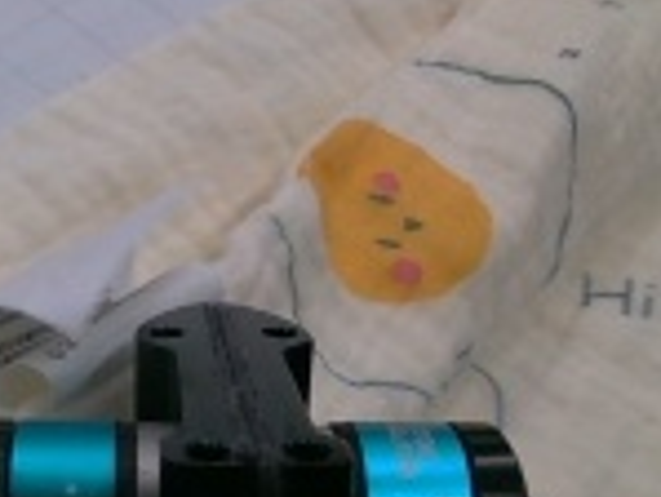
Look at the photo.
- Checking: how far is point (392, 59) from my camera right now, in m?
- It's roughly 0.226 m from the lens.
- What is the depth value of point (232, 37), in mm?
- Around 214 mm.
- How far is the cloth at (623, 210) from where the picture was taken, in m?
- It's about 0.226 m away.
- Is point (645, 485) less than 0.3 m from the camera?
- Yes.
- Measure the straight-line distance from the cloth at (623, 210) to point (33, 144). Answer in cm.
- The distance is about 12.7 cm.
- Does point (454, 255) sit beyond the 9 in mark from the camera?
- No.
